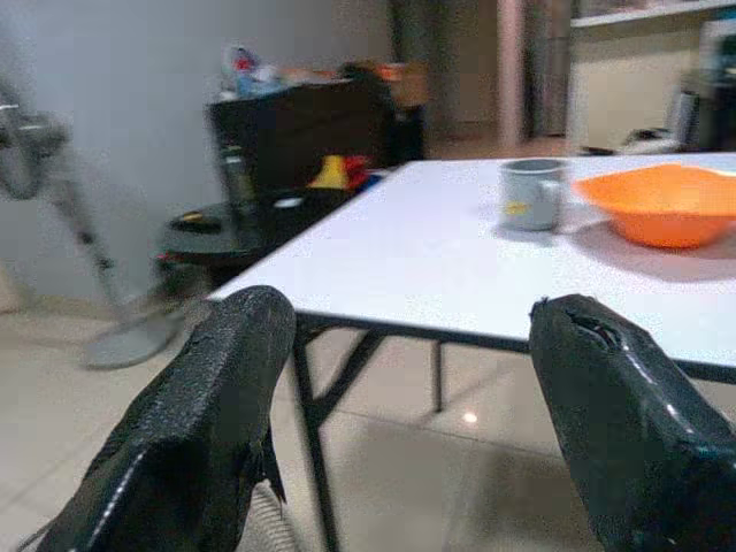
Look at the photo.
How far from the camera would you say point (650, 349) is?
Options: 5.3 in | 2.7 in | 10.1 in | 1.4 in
2.7 in
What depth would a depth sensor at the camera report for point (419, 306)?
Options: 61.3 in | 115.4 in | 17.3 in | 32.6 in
17.3 in
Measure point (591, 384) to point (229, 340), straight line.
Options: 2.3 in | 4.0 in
2.3 in
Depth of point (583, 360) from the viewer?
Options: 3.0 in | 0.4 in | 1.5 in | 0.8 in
3.0 in
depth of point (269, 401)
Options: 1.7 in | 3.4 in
3.4 in
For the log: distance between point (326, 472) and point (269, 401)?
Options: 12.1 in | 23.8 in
23.8 in
